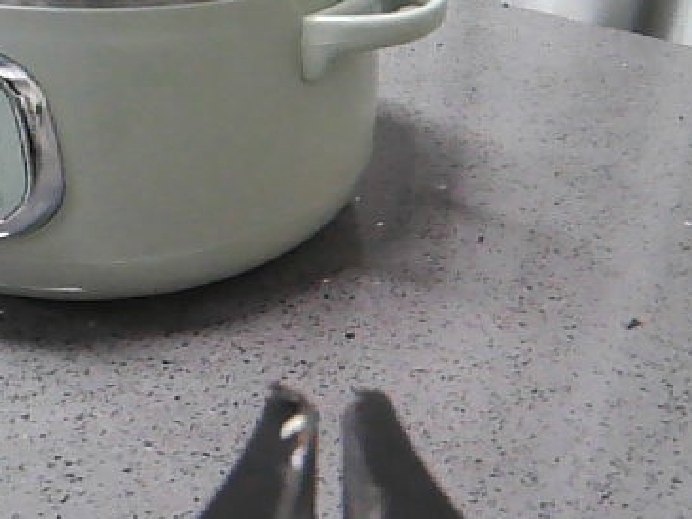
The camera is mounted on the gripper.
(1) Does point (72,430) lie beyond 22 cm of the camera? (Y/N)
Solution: Y
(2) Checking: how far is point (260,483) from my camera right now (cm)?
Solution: 9 cm
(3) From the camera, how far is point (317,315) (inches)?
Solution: 15 in
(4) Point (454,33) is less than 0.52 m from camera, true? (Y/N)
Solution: N
